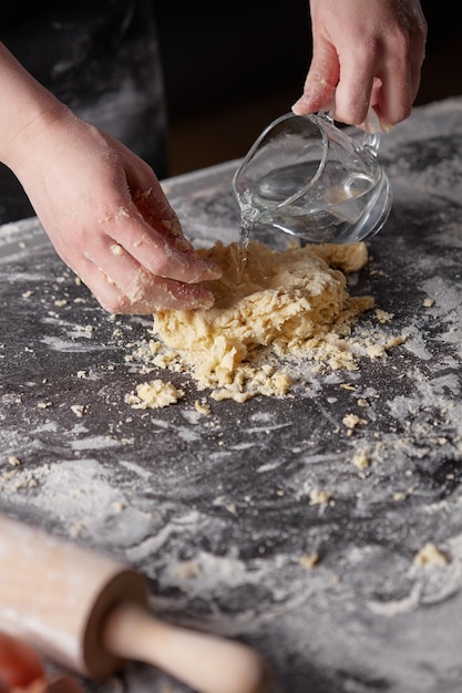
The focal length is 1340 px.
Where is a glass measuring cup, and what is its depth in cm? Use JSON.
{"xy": [314, 182], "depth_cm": 84.5}
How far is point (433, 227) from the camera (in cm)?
101.0
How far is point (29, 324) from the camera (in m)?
0.922
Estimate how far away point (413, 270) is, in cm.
96.1
